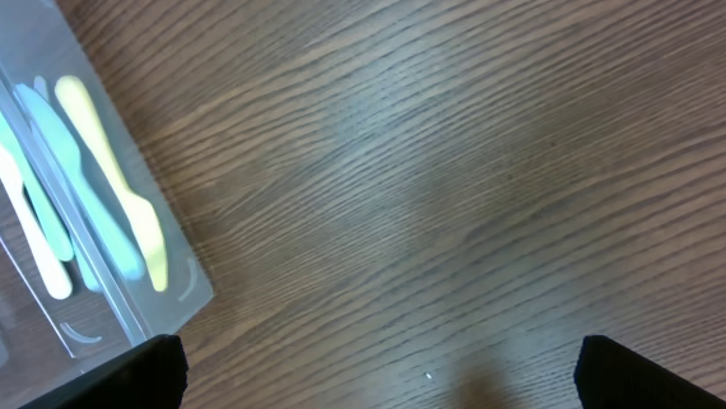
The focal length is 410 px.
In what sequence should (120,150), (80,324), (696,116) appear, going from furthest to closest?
(80,324) > (120,150) > (696,116)

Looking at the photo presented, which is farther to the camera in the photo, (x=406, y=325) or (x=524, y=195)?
(x=406, y=325)

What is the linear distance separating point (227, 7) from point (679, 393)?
1.050ft

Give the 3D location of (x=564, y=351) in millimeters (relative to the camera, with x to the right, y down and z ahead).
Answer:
(144, 104, 288)

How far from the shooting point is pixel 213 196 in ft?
1.05

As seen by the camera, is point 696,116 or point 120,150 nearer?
point 696,116

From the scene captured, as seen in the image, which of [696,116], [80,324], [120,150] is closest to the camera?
[696,116]

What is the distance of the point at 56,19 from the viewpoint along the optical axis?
1.046ft

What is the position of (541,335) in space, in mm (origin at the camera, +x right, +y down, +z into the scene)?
(128, 94, 290)

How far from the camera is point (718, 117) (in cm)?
24.6

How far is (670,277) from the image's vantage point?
266mm

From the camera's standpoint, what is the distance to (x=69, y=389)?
0.224 feet

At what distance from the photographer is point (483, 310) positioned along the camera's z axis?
29.5 centimetres

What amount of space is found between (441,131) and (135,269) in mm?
261

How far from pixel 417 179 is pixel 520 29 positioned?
0.380 feet

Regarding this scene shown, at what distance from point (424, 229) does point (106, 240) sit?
25.1 cm

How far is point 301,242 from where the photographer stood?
1.026 feet

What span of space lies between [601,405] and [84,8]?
1.292ft

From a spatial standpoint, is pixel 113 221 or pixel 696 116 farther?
pixel 113 221

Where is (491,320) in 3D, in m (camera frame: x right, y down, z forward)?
(0.093, 0.084, 0.295)

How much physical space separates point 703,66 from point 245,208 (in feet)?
1.04

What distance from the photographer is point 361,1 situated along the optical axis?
0.28 meters

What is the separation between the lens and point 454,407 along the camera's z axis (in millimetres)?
311
